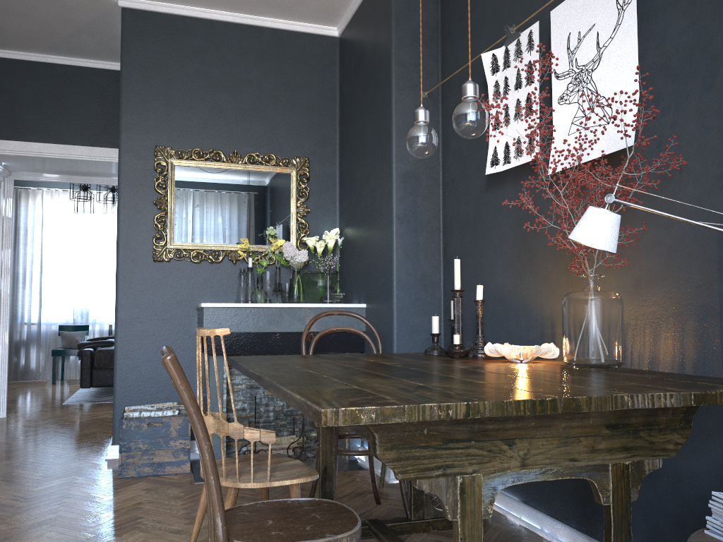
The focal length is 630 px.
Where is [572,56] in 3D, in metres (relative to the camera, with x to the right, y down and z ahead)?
(0.77, -0.82, 2.29)

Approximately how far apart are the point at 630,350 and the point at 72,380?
8.61 metres

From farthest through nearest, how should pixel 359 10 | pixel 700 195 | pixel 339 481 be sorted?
1. pixel 359 10
2. pixel 339 481
3. pixel 700 195

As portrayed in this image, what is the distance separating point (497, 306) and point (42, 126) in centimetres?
403

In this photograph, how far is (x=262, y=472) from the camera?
2057mm

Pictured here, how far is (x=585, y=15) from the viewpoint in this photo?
223 cm

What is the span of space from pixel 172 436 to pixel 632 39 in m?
2.97

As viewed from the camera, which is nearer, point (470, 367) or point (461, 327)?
point (470, 367)

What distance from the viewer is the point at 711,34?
182cm

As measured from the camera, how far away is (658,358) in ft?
6.56

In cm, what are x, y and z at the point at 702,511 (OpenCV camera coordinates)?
(100, 67, 183)

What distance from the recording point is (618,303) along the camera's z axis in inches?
73.7

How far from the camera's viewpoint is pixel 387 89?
3.59 m

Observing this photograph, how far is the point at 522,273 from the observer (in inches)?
109

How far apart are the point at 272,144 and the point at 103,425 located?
2757 millimetres

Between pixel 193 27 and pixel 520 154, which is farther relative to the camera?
pixel 193 27

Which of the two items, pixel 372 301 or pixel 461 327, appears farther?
pixel 372 301

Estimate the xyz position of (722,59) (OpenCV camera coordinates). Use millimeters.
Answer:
(1031, -632, 1787)

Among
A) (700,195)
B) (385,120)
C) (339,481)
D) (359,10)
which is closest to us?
(700,195)

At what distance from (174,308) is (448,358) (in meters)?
2.32

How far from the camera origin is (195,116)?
14.0 ft

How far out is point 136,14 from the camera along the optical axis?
418 centimetres

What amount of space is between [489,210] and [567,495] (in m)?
1.34
